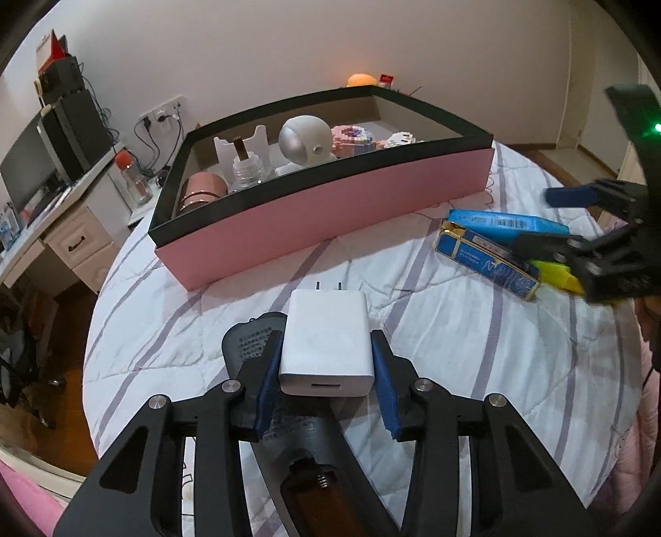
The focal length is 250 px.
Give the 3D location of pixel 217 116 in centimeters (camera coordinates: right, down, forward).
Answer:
(-51.4, -74.6, 98.1)

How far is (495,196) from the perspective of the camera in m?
0.19

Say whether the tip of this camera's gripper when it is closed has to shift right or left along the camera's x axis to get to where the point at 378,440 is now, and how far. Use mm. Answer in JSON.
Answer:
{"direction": "right", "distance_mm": 26}

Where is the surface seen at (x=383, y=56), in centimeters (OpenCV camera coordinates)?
(31.5, -113.9, 96.5)

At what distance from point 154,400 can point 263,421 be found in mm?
37

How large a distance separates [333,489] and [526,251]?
16.8 cm

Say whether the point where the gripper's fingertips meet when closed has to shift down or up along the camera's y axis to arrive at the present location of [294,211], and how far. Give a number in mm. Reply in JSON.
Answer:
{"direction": "up", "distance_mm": 73}

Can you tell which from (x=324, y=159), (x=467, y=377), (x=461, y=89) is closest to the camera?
(x=467, y=377)

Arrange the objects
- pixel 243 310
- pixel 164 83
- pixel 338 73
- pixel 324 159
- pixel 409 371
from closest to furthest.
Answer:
pixel 409 371 → pixel 243 310 → pixel 324 159 → pixel 164 83 → pixel 338 73

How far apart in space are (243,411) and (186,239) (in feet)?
0.39

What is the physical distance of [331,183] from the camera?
15.3 centimetres

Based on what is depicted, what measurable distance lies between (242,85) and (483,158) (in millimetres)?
1187

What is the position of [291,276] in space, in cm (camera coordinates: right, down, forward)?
(-2.1, 0.3, 16.7)

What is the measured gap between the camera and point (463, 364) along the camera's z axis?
114 millimetres

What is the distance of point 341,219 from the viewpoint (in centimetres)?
17.6

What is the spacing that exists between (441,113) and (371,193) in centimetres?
15.1

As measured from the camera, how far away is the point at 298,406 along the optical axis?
0.10m

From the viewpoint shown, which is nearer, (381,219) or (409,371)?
(409,371)

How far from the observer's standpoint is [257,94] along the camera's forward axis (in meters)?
0.97

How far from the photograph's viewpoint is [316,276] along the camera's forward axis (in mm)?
164

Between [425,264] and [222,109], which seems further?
[222,109]

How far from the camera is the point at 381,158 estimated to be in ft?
0.50

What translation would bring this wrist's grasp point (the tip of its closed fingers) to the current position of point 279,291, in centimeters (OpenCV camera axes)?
(-2.9, -2.2, 3.0)

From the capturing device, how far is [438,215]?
0.19 meters

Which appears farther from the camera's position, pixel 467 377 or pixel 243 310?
pixel 243 310

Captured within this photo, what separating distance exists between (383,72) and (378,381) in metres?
1.49

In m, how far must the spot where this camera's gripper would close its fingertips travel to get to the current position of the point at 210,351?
0.07
